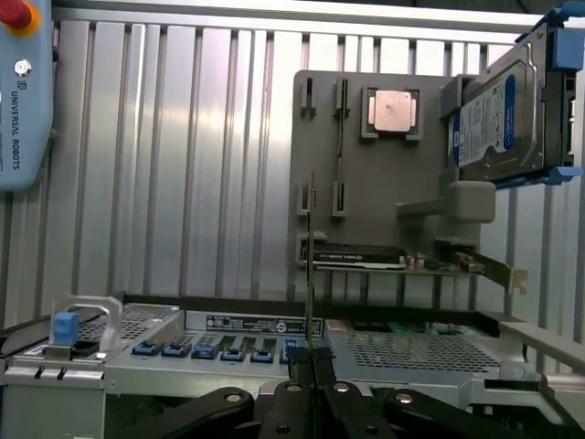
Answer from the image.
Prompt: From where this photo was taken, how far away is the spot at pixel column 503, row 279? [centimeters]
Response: Roughly 27.9 cm.

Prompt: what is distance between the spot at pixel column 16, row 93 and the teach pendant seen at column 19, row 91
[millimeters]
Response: Around 3 mm.

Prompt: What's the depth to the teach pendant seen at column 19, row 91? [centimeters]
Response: Roughly 36.0 cm.

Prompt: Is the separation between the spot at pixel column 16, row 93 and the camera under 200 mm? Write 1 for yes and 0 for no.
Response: 0

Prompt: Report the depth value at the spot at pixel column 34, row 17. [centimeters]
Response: Close to 36.0 cm.

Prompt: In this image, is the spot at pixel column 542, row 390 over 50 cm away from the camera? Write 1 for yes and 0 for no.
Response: 0

